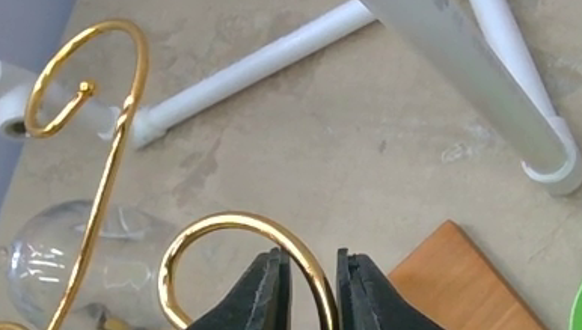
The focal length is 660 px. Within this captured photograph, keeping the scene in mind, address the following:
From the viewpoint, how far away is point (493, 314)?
1.384ft

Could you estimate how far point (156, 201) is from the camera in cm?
64.3

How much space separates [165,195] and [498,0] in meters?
0.355

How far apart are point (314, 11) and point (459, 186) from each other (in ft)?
0.729

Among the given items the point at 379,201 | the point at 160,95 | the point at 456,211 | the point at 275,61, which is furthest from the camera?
the point at 160,95

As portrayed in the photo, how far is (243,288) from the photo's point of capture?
11.2 cm

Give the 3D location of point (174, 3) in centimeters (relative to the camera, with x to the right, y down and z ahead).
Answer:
(-12.6, -17.5, 70.7)

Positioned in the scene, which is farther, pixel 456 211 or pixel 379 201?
pixel 379 201

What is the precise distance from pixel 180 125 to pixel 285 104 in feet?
0.411

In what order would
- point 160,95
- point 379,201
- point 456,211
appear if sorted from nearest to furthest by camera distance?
point 456,211 < point 379,201 < point 160,95

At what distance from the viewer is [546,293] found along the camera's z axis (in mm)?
425

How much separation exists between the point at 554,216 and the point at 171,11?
458 millimetres

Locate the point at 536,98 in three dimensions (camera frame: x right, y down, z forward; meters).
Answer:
(0.166, -0.045, 0.434)

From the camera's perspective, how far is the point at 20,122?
54.1 centimetres

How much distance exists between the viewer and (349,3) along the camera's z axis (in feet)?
1.775

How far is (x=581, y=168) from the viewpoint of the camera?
0.408 meters

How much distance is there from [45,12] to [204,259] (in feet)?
1.363

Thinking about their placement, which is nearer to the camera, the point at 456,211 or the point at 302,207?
the point at 456,211

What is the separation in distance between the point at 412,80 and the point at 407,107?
2.3 cm

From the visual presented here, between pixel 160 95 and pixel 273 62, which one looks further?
pixel 160 95

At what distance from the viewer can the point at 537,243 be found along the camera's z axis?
0.436 metres

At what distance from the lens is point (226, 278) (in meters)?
0.572

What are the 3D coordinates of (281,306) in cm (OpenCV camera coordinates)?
(-0.2, 2.4, 11.2)
